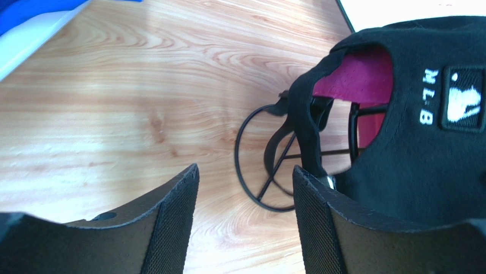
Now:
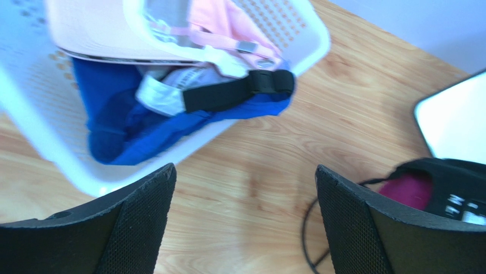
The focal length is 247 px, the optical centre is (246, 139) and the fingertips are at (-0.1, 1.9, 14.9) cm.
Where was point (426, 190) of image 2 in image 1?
[383, 74]
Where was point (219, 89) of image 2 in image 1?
out of view
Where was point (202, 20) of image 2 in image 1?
out of view
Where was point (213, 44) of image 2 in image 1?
out of view
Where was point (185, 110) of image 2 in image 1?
out of view
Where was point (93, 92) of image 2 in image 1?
out of view
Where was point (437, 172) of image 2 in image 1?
[393, 41]
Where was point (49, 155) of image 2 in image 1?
out of view
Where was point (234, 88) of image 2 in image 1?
out of view
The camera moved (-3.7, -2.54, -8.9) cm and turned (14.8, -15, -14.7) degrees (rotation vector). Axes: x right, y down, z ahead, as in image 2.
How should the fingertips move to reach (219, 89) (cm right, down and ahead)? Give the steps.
Match in image 1: out of view, so can't triangulate
Estimated depth ~ 21.3 cm
Right of the camera = (x - centre x) * depth / focal length = (219 - 246) * 21.3 / 247 = -2.3 cm
Down from the camera = (y - centre y) * depth / focal length = (89 - 139) * 21.3 / 247 = -4.3 cm
Offset = (right, down, depth) - fingertips = (-2.3, -4.3, 21.3) - (-0.1, 1.9, 14.9) = (-2.2, -6.2, 6.4) cm
If I closed now, would that point be between the fingertips? no
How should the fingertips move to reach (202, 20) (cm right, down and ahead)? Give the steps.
Match in image 1: out of view, so can't triangulate
Estimated depth ~ 31.9 cm
Right of the camera ~ -5.8 cm
Down from the camera ~ -15.5 cm
Offset = (right, down, depth) - fingertips = (-5.8, -15.5, 31.9) - (-0.1, 1.9, 14.9) = (-5.7, -17.4, 17.0) cm
If I closed now, would that point be between the fingertips? no
